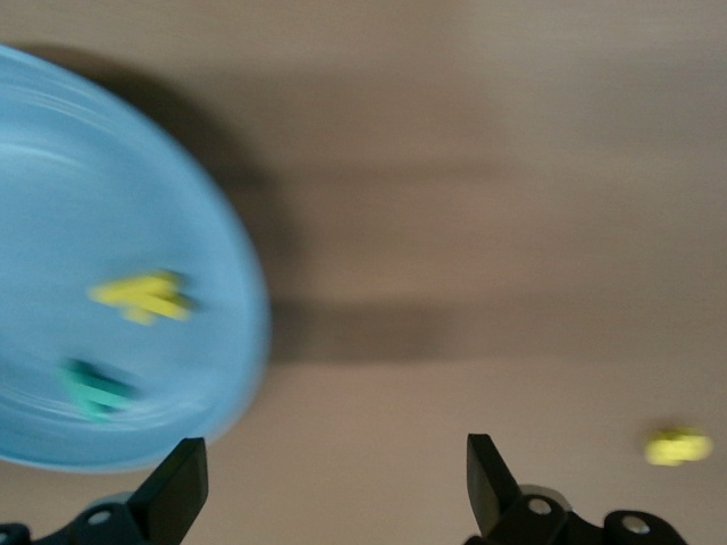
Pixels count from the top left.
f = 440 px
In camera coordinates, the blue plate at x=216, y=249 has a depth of 18.8 centimeters.
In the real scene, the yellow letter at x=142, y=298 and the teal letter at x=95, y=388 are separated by 6.4 centimeters, point to point.
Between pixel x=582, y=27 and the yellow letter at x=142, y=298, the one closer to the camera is pixel x=582, y=27.
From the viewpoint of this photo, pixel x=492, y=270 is 20.1 centimeters away.
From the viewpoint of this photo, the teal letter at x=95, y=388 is 21.9 centimeters away.
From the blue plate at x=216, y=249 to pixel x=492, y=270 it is 12.3 centimeters.
